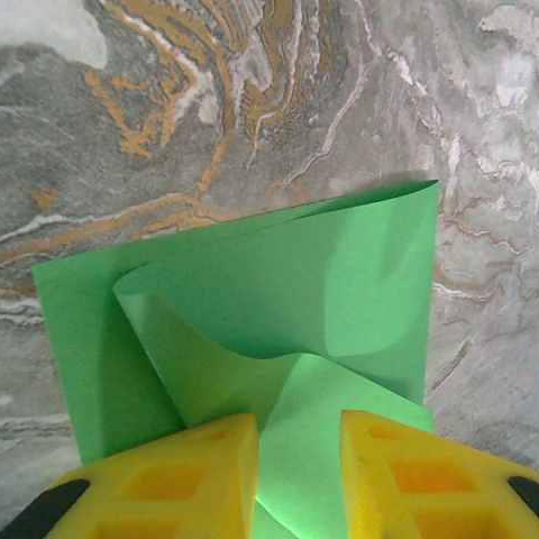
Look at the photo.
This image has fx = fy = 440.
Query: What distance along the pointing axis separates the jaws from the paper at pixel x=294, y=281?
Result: Along the gripper's pointing direction, the paper at pixel x=294, y=281 lies ahead of the fingertips by 11 mm.
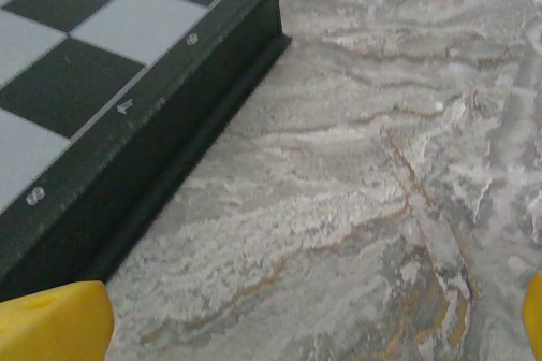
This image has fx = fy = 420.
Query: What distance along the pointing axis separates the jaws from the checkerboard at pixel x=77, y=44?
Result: Along the gripper's pointing direction, the checkerboard at pixel x=77, y=44 lies ahead of the fingertips by 96 mm.
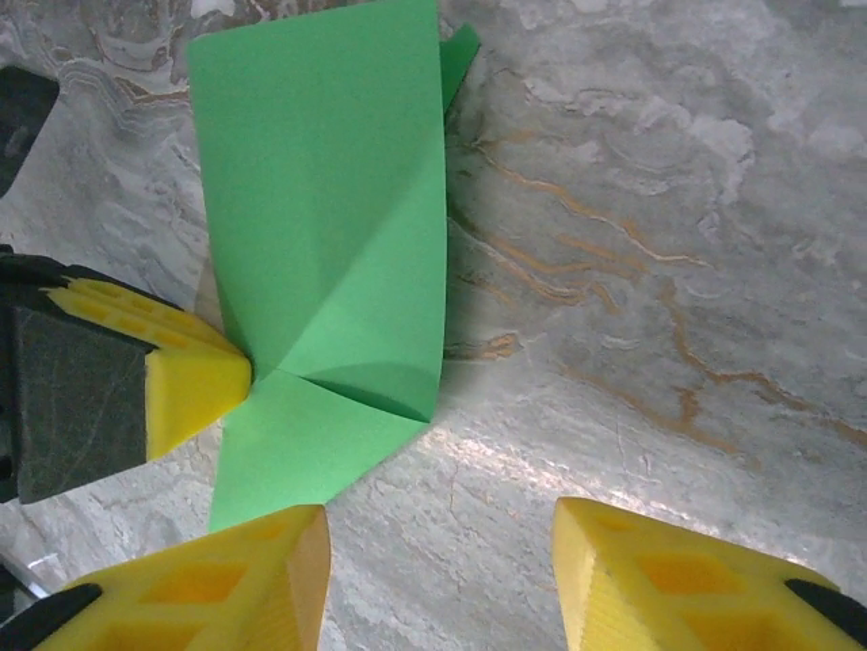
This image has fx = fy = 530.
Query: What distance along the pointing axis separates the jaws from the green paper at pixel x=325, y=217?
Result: Along the gripper's pointing direction, the green paper at pixel x=325, y=217 lies ahead of the fingertips by 84 mm.
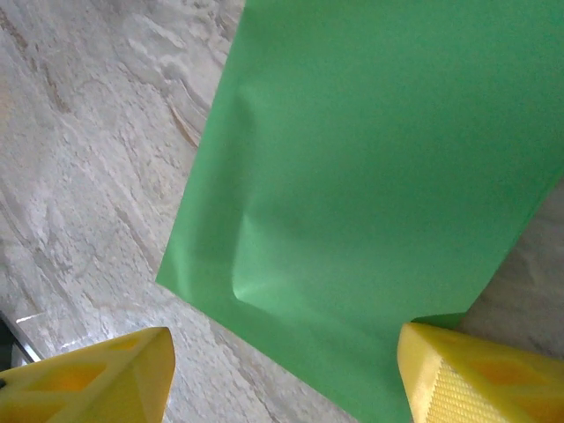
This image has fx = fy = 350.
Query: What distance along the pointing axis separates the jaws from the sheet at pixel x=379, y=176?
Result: Along the gripper's pointing direction, the sheet at pixel x=379, y=176 lies ahead of the fingertips by 18 mm.
